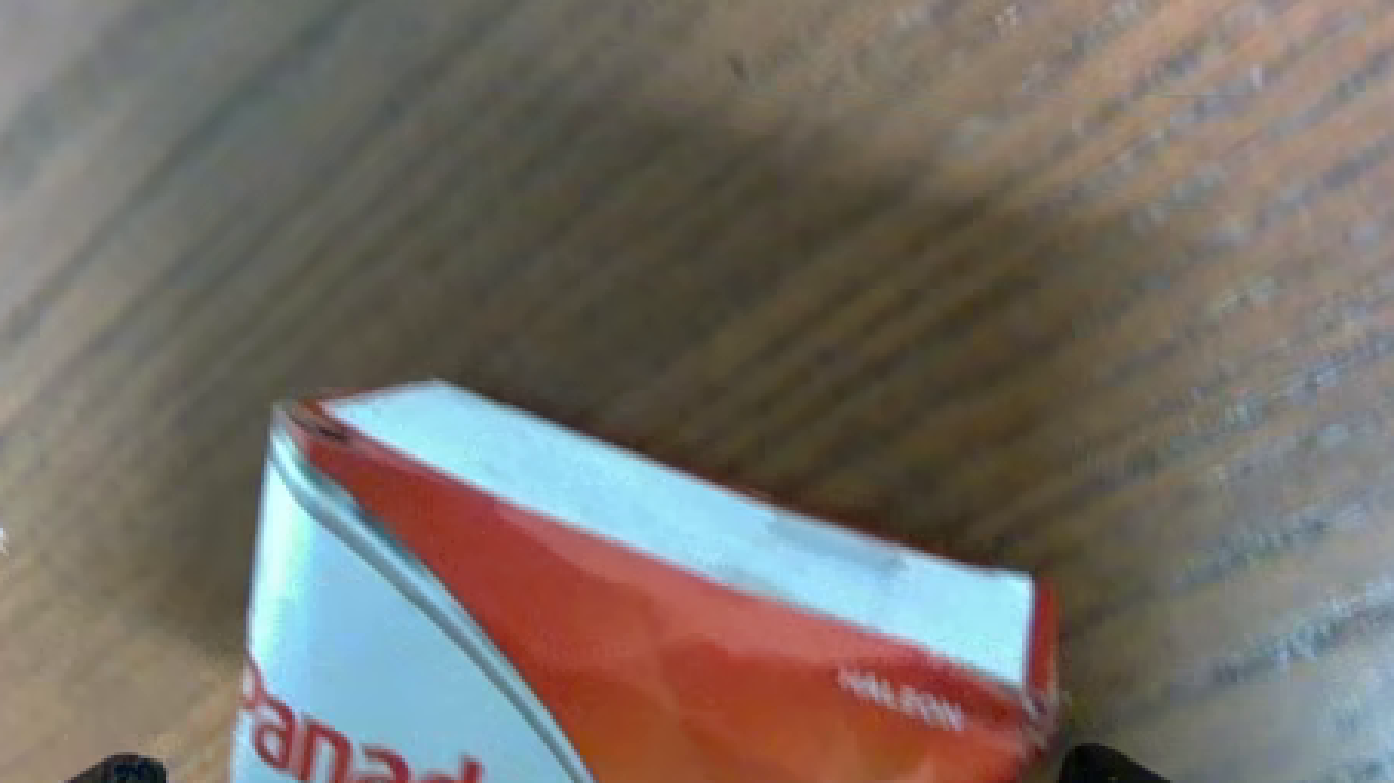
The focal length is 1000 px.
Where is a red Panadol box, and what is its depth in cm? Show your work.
Position in the image: (646, 720)
Opposite edges: (243, 683), (1022, 764)
Size in pixels = sqrt((1022 - 243)**2 + (764 - 683)**2) = 783 px
Real size ~ 6.7 cm
Depth = focal length * real size / size in pixels = 1000 * 6.7 / 783 = 8.6 cm
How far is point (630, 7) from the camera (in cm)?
11.1
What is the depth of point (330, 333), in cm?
13.2
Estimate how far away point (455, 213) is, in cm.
12.3
